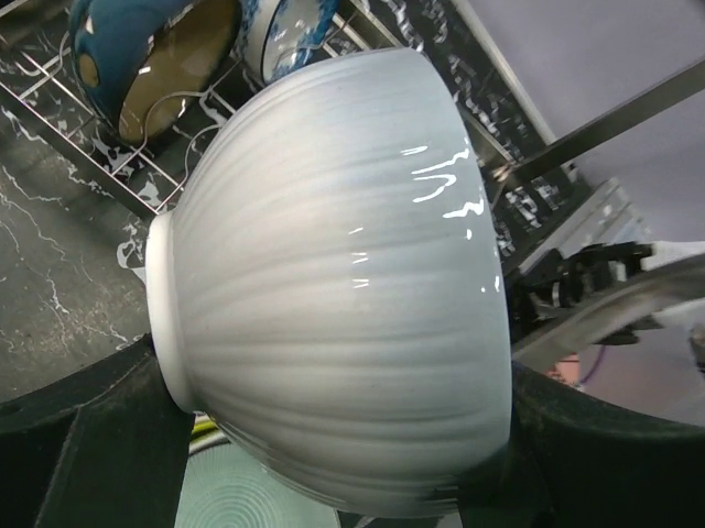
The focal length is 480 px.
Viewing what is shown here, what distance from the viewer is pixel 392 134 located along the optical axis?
0.08 m

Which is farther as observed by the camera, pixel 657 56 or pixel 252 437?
pixel 657 56

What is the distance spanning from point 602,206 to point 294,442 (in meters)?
0.70

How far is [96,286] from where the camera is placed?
0.34 metres

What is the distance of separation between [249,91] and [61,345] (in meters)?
0.28

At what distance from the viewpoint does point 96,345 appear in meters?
0.33

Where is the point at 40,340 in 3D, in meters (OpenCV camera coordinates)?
(-0.215, 0.053, 0.313)

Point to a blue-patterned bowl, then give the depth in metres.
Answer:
[292, 33], 0.414 metres

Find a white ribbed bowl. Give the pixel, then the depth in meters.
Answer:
(343,286), 0.075 meters

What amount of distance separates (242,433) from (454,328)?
0.05 metres

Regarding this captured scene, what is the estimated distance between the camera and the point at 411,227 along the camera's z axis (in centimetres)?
7.5

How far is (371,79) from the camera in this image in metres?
0.09

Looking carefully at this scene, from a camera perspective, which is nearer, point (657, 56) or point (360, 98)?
point (360, 98)

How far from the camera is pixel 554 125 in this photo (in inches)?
26.74

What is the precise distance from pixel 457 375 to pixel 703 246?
411mm

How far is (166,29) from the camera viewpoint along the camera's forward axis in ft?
0.86

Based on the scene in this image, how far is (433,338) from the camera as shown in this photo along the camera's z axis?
0.07 m

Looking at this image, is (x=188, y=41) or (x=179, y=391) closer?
(x=179, y=391)

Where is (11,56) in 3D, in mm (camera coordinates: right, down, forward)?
(-264, -161, 352)
